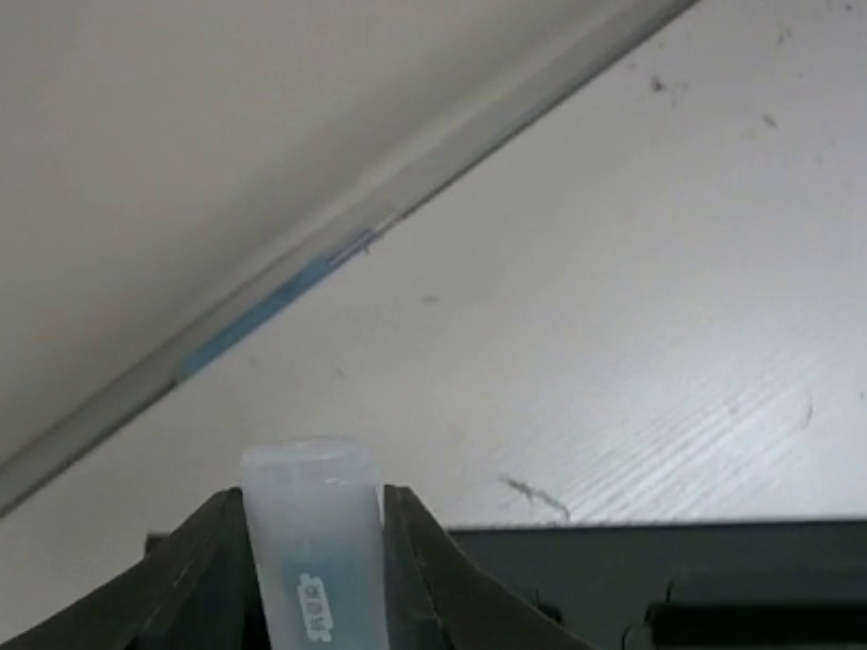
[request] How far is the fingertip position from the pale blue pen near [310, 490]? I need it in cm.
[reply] 0.3 cm
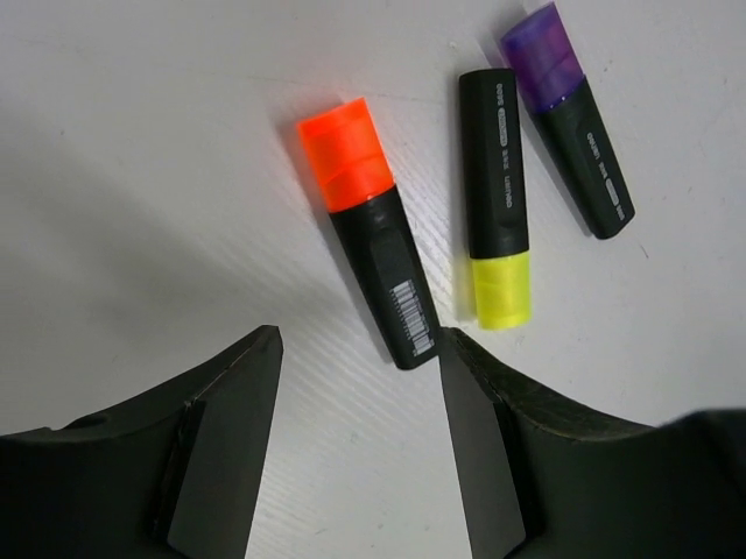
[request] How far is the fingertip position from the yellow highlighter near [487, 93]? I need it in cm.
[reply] 10.4 cm
